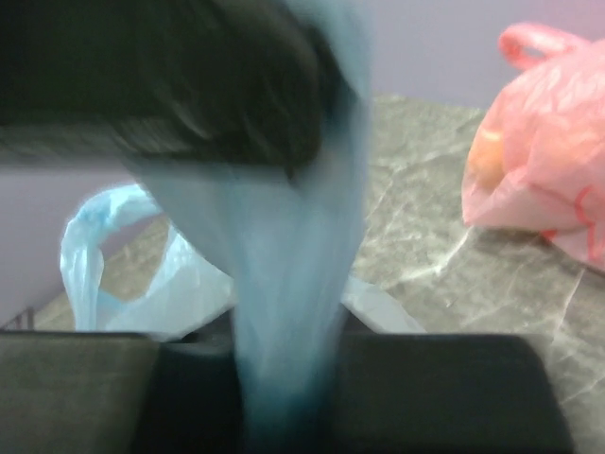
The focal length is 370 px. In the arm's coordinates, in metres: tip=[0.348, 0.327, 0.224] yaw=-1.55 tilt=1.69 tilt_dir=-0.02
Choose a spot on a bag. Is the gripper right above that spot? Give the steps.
Bag: pixel (534, 172)
Spot straight below the gripper: (406, 439)
Offset right in the picture ≈ 0.149 m
Offset up in the picture ≈ 0.147 m
Picture right, in the arm's axes = (cos(yaw), sin(yaw)) = (cos(-1.55), sin(-1.55)) = (0.021, -1.000)
Picture up, in the arm's axes = (-sin(yaw), cos(yaw)) = (1.000, 0.021)
Move = offset right · picture right + offset up · picture up = 0.149 · (0.021, -1.000) + 0.147 · (1.000, 0.021) = (0.150, -0.146) m
Target = tip + move = (0.348, 0.327) + (0.150, -0.146) = (0.498, 0.181) m
Length of the move = √(0.150² + (-0.146)²) = 0.209 m
Lined up (within 0.02 m)? 0.209 ≥ 0.02, so no
